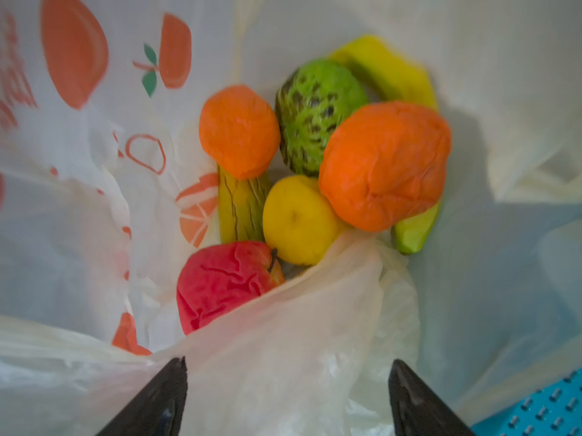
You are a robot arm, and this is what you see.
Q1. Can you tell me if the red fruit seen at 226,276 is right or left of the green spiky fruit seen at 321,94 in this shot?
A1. left

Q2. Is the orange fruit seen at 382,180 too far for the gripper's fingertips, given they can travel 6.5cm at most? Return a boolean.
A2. true

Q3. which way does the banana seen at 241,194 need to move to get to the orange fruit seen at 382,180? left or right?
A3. right

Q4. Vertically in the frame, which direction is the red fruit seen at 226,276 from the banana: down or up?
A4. down

